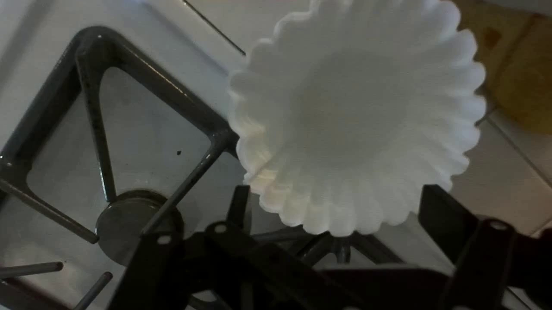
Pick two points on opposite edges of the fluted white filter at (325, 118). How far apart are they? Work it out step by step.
Real size ≈ 14.4 cm
Endpoints: (228, 118), (480, 118)
Size in pixels = 480 - 228 = 252 px
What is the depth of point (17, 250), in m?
0.294
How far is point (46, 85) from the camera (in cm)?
22.0
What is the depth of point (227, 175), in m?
0.274
